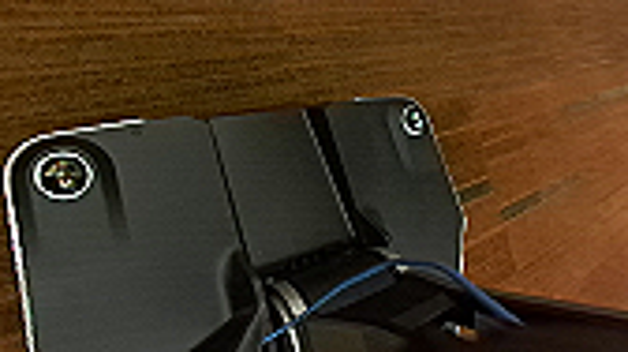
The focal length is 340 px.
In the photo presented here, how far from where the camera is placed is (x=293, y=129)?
0.592 m

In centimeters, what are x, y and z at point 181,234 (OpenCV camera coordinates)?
(-16.7, 7.3, 42.7)

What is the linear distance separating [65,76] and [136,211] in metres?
0.369

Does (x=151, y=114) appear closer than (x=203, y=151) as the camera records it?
No

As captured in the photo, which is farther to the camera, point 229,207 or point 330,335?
point 229,207

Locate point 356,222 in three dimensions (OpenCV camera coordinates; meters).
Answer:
(0.069, 0.075, 0.545)

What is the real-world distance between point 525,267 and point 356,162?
2.497 feet

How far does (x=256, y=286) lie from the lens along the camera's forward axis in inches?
16.23

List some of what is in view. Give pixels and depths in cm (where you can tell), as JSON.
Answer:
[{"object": "wide dark plate", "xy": [282, 215], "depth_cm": 51.6}, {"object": "thin blue cable", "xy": [375, 271]}]

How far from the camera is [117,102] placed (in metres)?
0.642

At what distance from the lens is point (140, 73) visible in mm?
693

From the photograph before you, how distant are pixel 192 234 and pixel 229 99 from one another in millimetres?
318

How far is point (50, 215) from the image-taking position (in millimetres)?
373

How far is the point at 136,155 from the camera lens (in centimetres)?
42.8

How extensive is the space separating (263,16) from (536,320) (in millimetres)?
782

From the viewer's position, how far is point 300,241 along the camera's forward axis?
0.514 meters

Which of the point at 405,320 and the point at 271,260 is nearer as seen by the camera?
the point at 405,320

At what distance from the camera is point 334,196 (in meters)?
0.563
